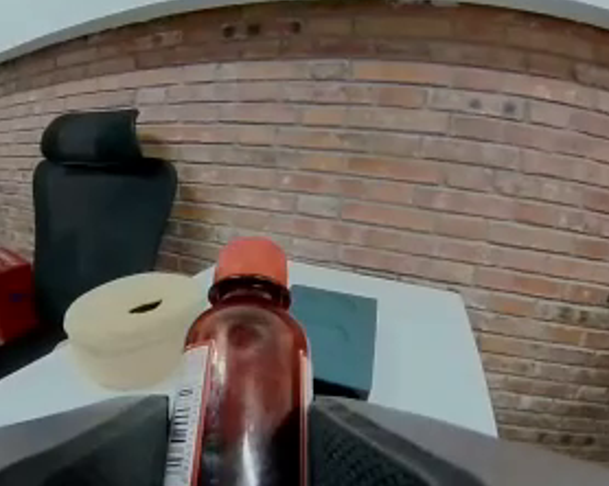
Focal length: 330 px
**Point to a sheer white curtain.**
No sheer white curtain visible.

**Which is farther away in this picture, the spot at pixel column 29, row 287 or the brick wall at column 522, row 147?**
The spot at pixel column 29, row 287.

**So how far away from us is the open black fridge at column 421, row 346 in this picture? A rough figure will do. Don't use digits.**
Not in frame.

